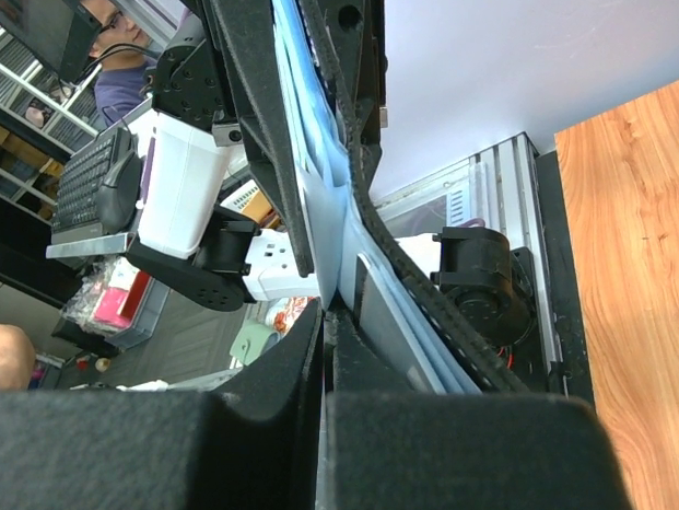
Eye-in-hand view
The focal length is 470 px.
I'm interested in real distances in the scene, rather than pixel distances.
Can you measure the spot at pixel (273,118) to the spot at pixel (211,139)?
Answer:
Approx. 19.4 cm.
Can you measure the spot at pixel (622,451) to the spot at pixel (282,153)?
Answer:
Approx. 40.6 cm.
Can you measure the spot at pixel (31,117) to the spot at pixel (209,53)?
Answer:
Approx. 448.1 cm.
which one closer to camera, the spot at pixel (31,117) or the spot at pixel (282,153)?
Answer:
The spot at pixel (282,153).
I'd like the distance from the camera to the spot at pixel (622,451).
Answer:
Approx. 39.3 cm.
